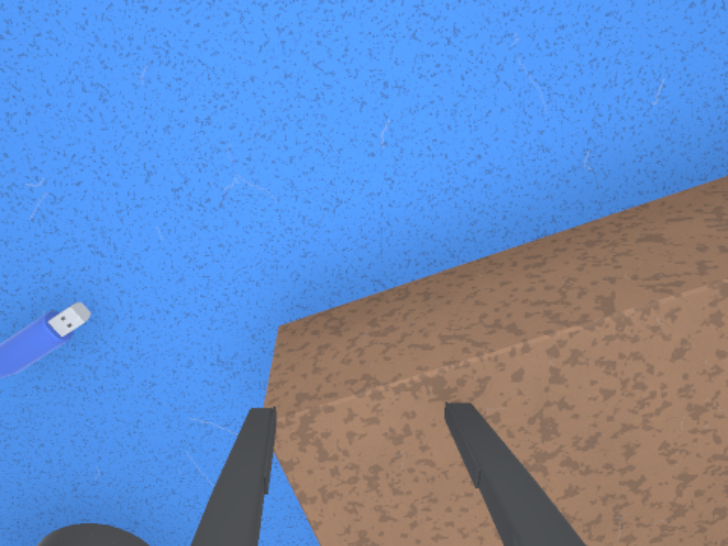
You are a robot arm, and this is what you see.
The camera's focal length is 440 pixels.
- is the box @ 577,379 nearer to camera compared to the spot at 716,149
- yes
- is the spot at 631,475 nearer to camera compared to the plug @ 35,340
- yes
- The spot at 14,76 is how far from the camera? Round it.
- roughly 6 inches
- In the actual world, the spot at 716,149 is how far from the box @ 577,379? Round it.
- roughly 5 inches
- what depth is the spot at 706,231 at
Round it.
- roughly 6 inches
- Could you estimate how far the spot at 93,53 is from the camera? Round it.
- roughly 6 inches
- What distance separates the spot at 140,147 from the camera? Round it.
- roughly 6 inches
